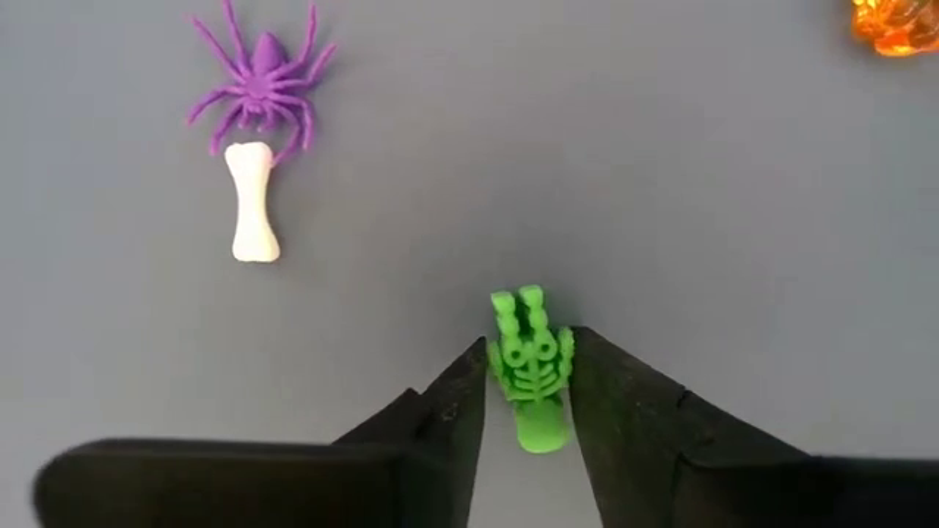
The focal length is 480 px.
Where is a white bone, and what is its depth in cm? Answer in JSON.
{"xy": [253, 207], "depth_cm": 9.9}
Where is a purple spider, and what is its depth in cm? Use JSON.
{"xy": [261, 79], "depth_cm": 9.5}
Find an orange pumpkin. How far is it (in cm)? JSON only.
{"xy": [895, 28], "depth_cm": 9.0}
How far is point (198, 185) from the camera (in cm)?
10.3
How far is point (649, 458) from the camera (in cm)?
6.4
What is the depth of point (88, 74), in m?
0.10
